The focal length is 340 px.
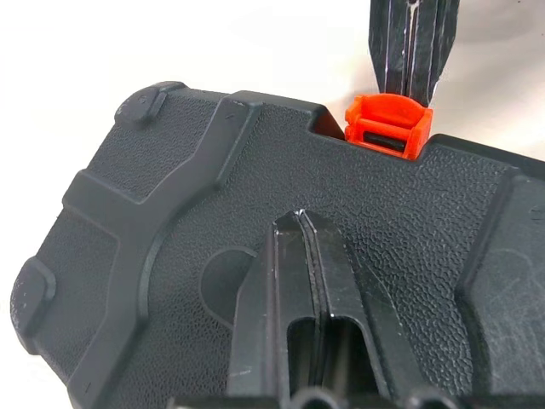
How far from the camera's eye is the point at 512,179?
0.292ft

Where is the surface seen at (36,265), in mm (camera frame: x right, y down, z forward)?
(-103, 27, 146)

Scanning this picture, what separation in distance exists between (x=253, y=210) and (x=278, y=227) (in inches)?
1.24

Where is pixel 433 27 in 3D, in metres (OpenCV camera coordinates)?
(0.057, -0.063, 0.118)

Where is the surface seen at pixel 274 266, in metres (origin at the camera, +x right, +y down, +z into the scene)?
(0.000, 0.012, 0.068)

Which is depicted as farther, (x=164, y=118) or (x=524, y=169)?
(x=164, y=118)

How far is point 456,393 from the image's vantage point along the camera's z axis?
0.079m

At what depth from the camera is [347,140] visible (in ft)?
0.393

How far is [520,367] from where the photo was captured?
76mm

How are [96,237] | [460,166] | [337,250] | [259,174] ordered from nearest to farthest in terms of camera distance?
[337,250] → [460,166] → [259,174] → [96,237]

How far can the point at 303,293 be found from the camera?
0.204ft

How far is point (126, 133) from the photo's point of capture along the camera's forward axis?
15.2 cm

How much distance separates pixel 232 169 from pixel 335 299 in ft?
0.233

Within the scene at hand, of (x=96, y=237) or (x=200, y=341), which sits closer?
(x=200, y=341)

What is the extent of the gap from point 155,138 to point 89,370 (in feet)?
0.299

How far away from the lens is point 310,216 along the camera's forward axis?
0.295 ft

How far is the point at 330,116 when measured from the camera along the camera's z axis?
123 millimetres

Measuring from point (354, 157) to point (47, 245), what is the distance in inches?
5.45

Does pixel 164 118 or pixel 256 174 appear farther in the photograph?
pixel 164 118

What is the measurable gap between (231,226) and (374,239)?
4.6cm

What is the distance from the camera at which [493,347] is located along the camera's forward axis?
0.258 ft

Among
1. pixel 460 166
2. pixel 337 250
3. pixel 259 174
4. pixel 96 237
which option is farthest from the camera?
pixel 96 237

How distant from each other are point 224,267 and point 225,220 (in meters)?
0.016
